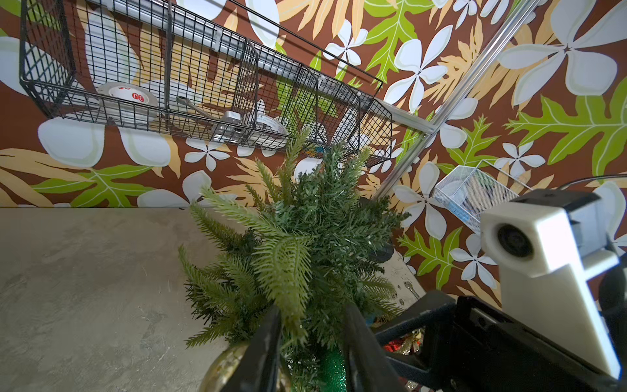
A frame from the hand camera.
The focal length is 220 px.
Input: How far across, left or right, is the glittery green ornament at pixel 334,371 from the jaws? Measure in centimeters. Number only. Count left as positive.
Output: -2.1
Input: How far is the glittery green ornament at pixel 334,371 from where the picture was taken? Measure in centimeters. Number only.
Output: 19.9
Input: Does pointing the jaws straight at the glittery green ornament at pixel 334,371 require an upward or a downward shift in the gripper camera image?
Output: down
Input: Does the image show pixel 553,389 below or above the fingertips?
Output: below
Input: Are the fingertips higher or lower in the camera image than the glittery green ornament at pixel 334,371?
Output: higher
